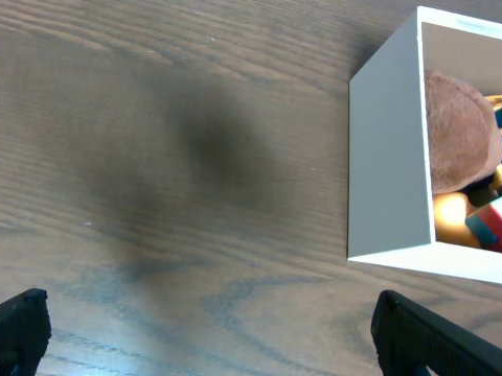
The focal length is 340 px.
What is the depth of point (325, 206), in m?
0.312
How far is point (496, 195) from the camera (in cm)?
28.4
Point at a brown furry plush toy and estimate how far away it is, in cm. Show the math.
Position in the image: (465, 135)
Endpoints: (461, 83), (468, 183)
Size in pixels = sqrt((468 - 461)^2 + (183 - 83)^2) = 100 px
Actual size: about 7.8 cm
Depth = focal length * actual size / size in pixels = 340 * 7.8 / 100 = 26.5 cm
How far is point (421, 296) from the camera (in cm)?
30.0
